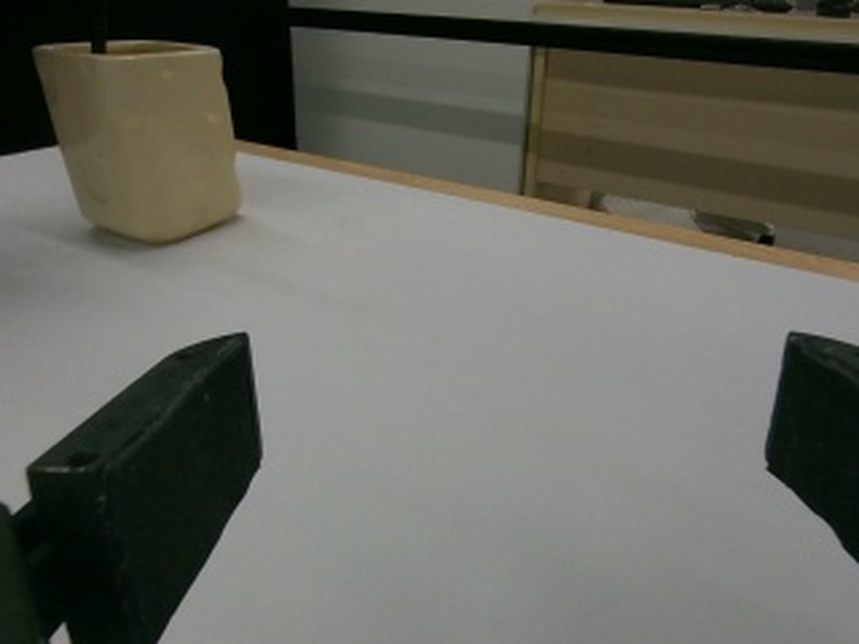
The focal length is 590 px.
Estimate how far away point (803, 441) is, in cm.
8.8
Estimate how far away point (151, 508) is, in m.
0.067
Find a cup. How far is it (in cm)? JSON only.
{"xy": [143, 132], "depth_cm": 32.9}
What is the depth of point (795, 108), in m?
1.213
